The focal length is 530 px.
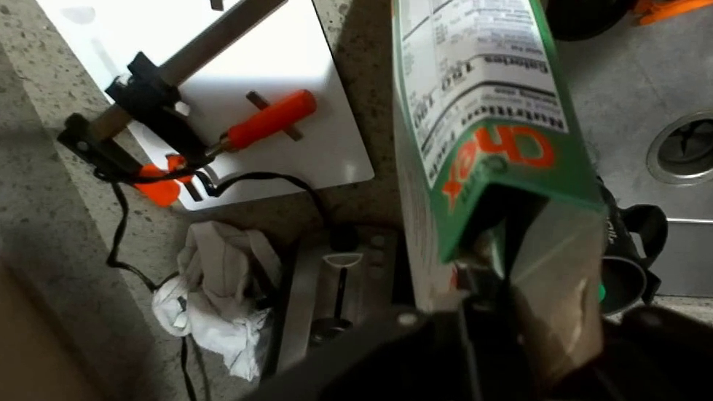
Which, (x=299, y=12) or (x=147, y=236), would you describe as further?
(x=147, y=236)

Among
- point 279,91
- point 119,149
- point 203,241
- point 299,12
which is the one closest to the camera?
point 299,12

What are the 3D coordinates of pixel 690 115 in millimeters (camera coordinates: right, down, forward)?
(391, -100, 606)

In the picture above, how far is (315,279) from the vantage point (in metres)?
0.490

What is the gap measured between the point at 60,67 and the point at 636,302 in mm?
603

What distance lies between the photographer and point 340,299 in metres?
0.468

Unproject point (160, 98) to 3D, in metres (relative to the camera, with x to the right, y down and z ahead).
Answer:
(-0.153, -0.080, 0.437)

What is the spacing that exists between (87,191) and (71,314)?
125 mm

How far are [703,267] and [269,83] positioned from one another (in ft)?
1.924

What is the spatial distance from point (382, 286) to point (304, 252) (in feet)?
0.298

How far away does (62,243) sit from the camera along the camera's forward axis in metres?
0.528

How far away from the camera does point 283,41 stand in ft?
1.356

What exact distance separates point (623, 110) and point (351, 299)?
0.397 meters

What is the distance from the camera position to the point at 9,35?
0.438 m

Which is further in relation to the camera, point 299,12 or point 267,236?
point 267,236

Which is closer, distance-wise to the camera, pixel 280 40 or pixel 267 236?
pixel 280 40

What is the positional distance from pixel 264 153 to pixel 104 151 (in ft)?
0.449

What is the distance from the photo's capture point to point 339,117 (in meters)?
0.453

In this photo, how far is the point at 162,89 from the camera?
1.424 feet

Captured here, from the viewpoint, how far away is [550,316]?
0.357ft

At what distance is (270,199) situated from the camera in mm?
527

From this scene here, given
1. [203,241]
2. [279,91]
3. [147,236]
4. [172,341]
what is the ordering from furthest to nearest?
[172,341], [147,236], [203,241], [279,91]

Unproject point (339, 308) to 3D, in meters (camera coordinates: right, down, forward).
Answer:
(-0.015, 0.094, 0.461)
